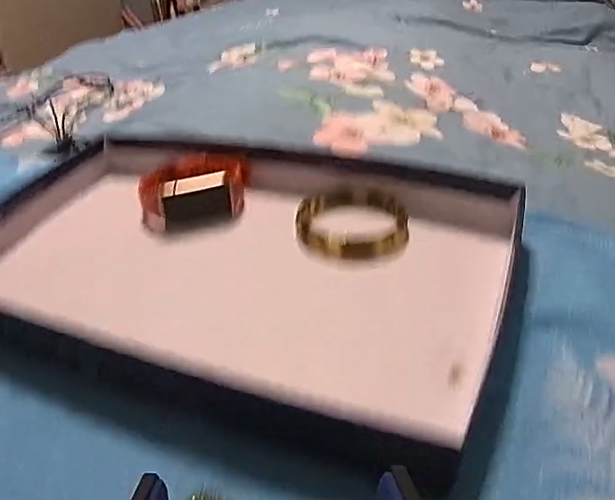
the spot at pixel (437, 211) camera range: 31.1 cm.
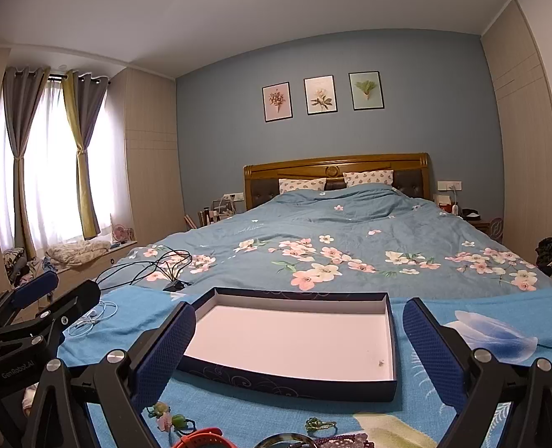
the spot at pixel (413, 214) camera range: 140.1 cm.
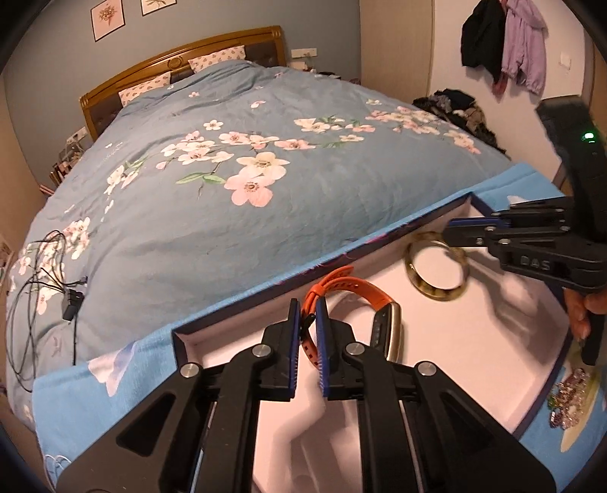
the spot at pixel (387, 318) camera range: 13.8 cm.
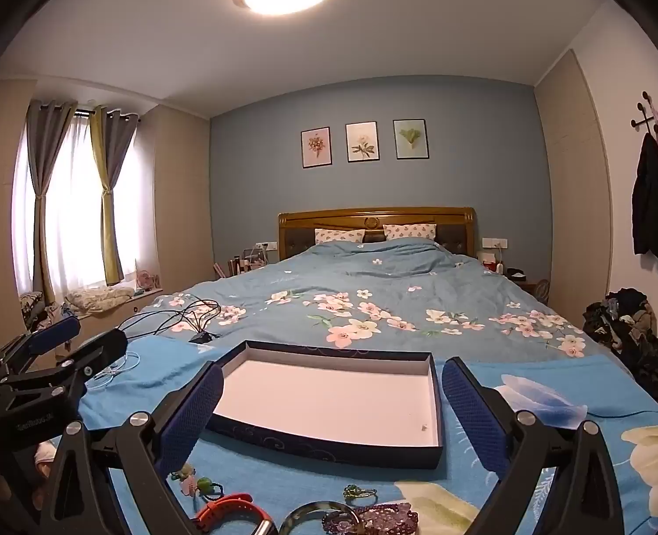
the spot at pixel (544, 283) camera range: 194.8 cm.
